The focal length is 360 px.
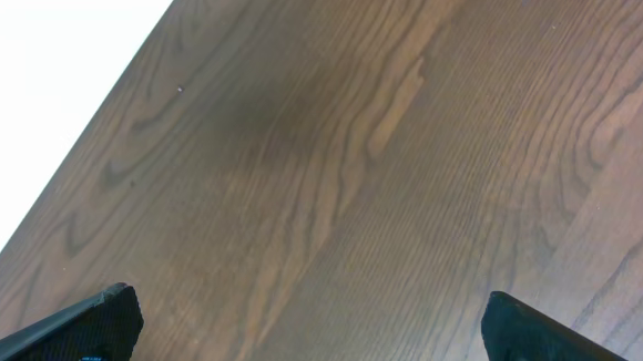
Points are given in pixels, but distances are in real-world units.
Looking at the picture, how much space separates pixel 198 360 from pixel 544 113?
0.424m

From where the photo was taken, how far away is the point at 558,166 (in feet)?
1.110

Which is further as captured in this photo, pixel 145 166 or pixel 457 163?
pixel 145 166

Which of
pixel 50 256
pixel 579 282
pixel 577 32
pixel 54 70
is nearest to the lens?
pixel 579 282

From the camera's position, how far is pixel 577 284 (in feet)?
1.028

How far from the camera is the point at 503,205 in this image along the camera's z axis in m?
0.340

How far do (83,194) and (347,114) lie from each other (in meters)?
0.348

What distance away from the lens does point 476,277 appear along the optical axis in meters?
0.331

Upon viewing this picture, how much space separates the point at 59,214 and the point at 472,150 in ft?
1.636

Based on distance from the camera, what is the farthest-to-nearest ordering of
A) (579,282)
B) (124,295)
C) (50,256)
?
1. (50,256)
2. (579,282)
3. (124,295)

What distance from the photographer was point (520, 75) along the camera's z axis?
36.5cm

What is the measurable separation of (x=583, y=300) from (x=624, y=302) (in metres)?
0.029

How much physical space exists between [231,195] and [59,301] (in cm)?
25.2

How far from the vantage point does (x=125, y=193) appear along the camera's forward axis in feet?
1.412

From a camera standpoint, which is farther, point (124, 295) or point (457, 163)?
point (457, 163)

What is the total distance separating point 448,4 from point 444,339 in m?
0.344

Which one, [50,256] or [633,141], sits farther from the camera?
[50,256]

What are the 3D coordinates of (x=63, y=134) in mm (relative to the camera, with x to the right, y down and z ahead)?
(-330, -59, 443)

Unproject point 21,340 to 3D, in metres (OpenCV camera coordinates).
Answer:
(-0.053, 0.028, 0.060)

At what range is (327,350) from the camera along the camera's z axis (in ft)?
1.120

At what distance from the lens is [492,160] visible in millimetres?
352

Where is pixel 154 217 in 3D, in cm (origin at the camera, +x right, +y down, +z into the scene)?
(-19.7, 4.4, 41.4)

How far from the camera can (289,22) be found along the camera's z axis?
1.438ft
